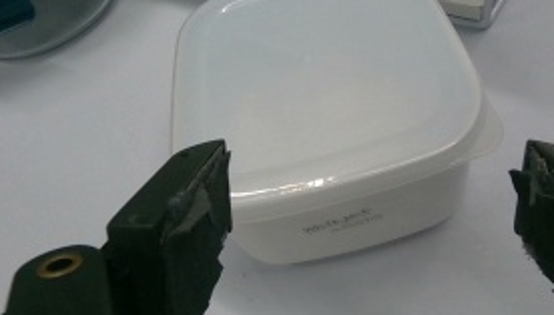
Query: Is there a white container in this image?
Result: yes
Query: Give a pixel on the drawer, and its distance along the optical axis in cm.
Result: no drawer visible
